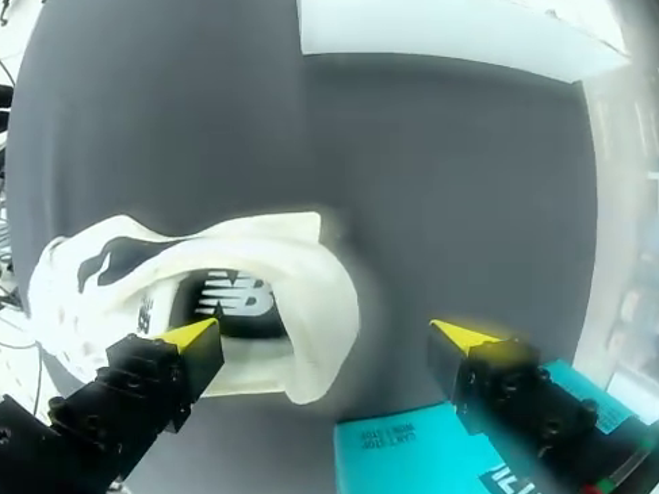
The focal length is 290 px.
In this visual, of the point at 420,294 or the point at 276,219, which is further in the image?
the point at 420,294

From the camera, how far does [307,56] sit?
176mm

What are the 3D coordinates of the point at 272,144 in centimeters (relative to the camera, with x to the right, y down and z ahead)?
(-4.0, -7.1, 18.7)

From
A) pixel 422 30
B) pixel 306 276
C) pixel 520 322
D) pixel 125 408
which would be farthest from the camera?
pixel 520 322

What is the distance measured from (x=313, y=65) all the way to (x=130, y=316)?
0.199 meters

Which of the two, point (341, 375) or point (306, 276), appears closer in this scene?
point (306, 276)

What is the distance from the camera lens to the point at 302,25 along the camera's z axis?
0.135m

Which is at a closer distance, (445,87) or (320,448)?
(445,87)

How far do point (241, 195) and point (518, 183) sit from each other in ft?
0.750

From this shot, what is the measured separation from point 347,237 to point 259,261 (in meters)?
0.095

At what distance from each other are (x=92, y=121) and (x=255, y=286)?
0.212m

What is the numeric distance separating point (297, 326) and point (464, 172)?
17.7cm

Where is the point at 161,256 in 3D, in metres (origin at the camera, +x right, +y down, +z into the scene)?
(-0.079, 0.006, 0.118)

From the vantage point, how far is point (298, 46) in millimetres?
174

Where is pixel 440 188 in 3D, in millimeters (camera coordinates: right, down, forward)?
(84, -43, 201)

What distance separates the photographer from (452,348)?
86 mm

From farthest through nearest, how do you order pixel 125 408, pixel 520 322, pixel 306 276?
pixel 520 322
pixel 306 276
pixel 125 408

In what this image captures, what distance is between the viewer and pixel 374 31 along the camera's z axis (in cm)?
14.5

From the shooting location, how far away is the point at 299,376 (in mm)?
98

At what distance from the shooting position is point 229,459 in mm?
241

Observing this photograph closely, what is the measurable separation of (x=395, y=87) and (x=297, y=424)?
0.302 m

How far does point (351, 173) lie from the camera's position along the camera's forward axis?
0.195m

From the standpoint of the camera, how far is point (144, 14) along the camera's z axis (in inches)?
5.99
